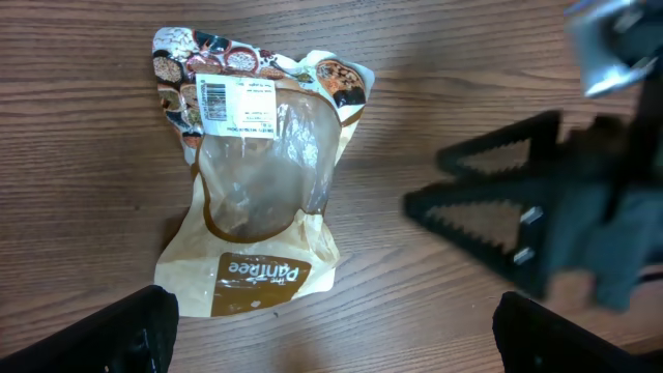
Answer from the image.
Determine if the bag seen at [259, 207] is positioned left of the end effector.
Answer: Yes.
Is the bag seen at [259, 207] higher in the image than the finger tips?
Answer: Yes.
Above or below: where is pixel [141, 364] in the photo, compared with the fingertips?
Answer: Below.
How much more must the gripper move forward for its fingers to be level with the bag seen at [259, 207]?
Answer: 14.8 cm.
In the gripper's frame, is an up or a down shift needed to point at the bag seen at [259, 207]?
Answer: Down.
